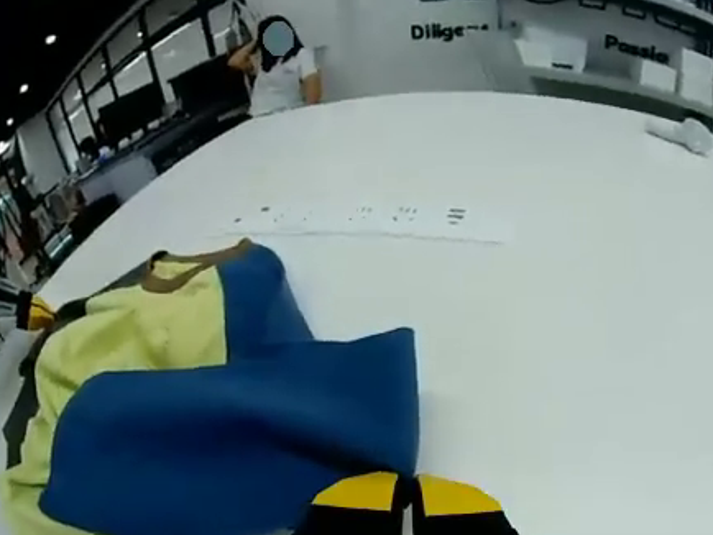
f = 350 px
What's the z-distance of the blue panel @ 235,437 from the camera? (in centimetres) 12.7 cm
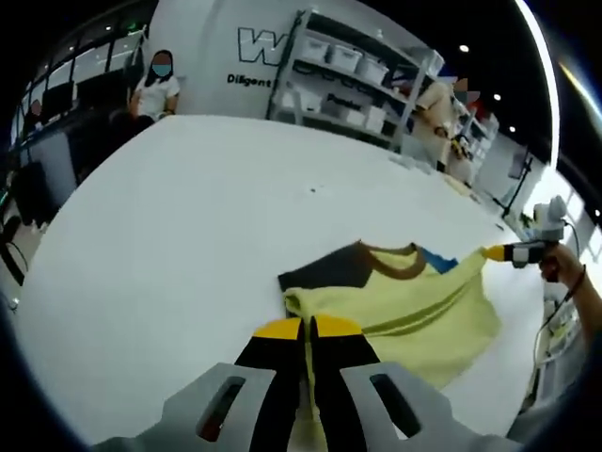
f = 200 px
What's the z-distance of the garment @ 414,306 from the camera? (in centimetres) 18.0 cm
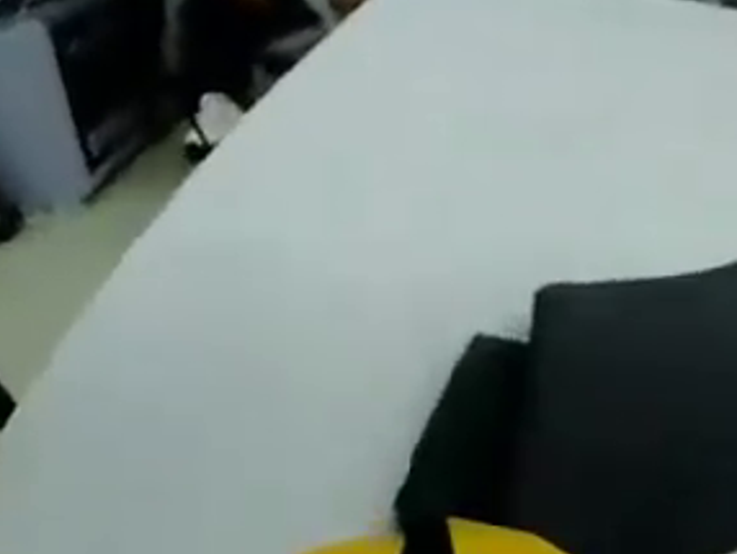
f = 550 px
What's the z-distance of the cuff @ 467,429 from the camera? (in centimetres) 14.4 cm
